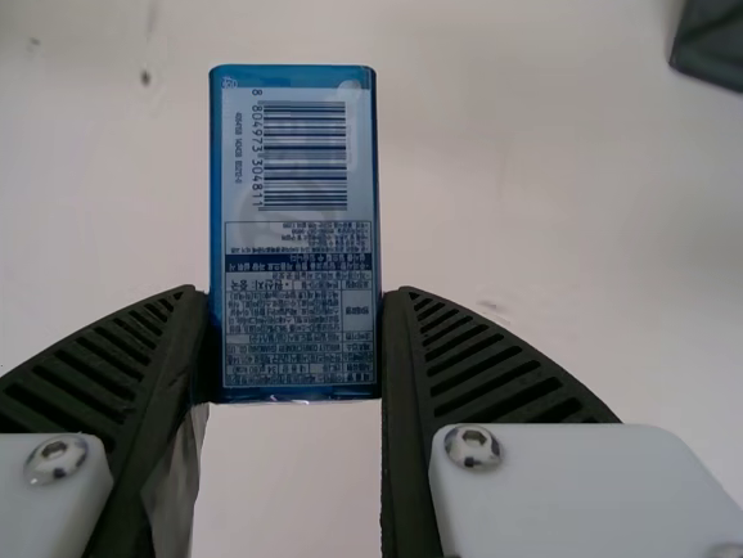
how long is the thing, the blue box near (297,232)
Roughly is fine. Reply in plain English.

Best guess, 0.08m.

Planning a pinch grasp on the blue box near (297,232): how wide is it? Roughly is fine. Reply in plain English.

About 0.04m.

